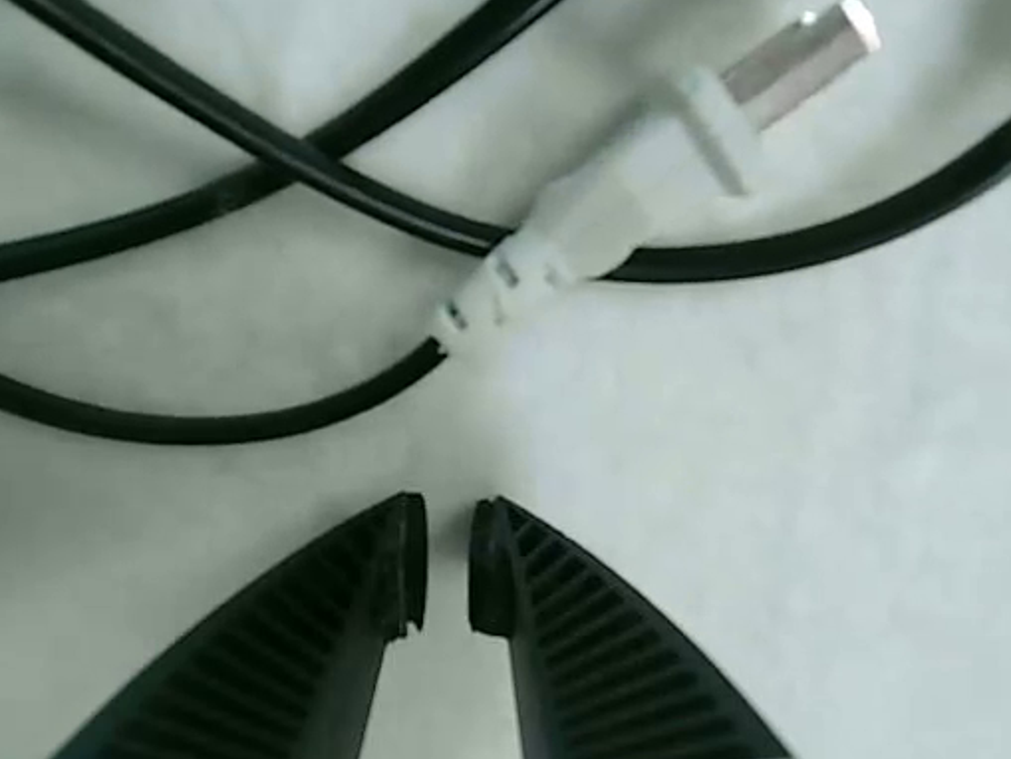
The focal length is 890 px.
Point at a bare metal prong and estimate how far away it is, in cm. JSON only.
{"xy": [799, 46], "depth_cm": 8.5}
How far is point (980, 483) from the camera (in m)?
0.121
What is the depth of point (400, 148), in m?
0.105
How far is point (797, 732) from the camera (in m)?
0.132
